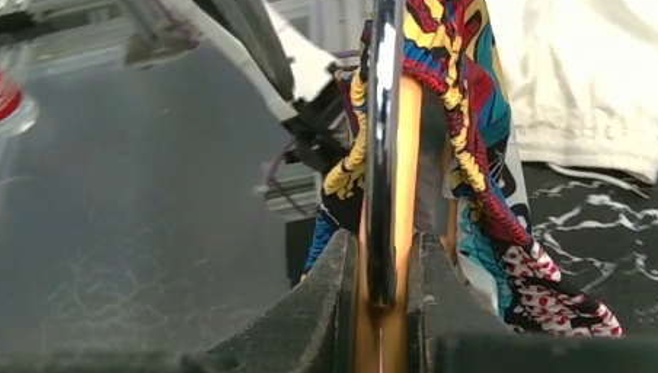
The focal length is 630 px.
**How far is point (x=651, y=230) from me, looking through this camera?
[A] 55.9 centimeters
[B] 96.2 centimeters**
A

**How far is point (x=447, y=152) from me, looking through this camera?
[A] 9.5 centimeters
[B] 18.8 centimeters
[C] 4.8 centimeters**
B

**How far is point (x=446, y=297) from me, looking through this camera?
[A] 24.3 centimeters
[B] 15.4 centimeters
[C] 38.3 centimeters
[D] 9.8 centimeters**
D

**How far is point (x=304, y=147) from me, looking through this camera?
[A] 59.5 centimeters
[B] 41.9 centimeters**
A

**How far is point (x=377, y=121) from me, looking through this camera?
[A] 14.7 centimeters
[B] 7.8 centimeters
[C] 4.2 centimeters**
A

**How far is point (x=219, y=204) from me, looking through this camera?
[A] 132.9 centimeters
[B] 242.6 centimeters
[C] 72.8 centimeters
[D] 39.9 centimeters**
C

